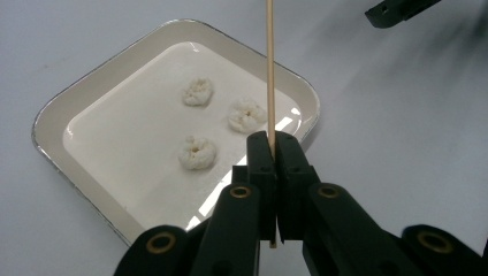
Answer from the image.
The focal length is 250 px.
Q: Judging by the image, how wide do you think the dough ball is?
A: 0.022 meters
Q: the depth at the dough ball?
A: 0.157 meters
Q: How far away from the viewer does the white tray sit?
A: 0.178 meters
